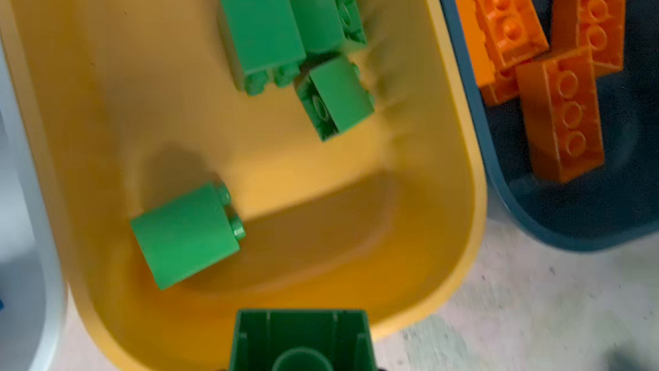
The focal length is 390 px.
**Question:** Is the right half of the image free of the orange brick near (556, 79)?
**Answer:** No

**Question:** In a 1x2 grid whose cells are indexed by increasing x, which cell contains the orange brick near (556, 79), column 0 or column 1?
**Answer:** Column 1

